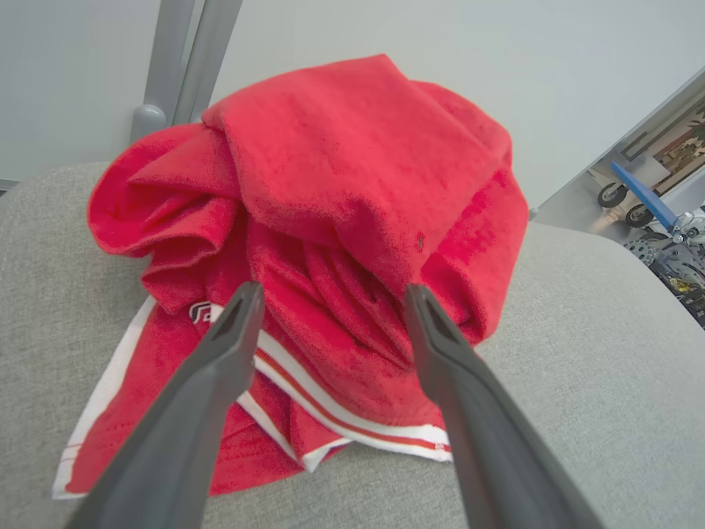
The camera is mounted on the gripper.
Of pixel (418, 49) and pixel (131, 342), the camera is closer to pixel (131, 342).
Of pixel (640, 29) and pixel (26, 334), the one nearer the lens is pixel (26, 334).
Along the camera's viewing axis, the clothing located at (327, 242) is 11.6 cm out.
The Euclidean distance from pixel (383, 497) to the clothing located at (327, 242) measures 9.2 cm.
